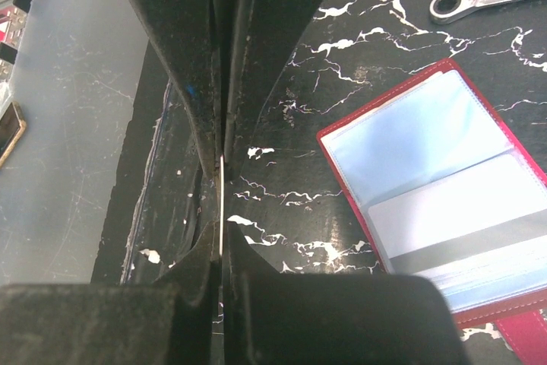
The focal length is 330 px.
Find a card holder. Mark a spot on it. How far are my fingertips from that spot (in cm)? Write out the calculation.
Where the fingertips would meet: at (222, 228), depth ≈ 14.9 cm
Card holder: at (444, 182), depth ≈ 20.6 cm
Forward = object depth - fingertip depth = 20.6 - 14.9 = 5.7 cm
Right of the fingertips ≈ 13.9 cm
Down from the fingertips ≈ -2.1 cm
Total distance = √(forward² + right² + down²) = √(5.7² + 13.9² + (-2.1)²) = 15.2 cm
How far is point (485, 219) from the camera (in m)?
0.191
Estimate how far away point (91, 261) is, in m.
0.387
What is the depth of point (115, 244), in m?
0.370
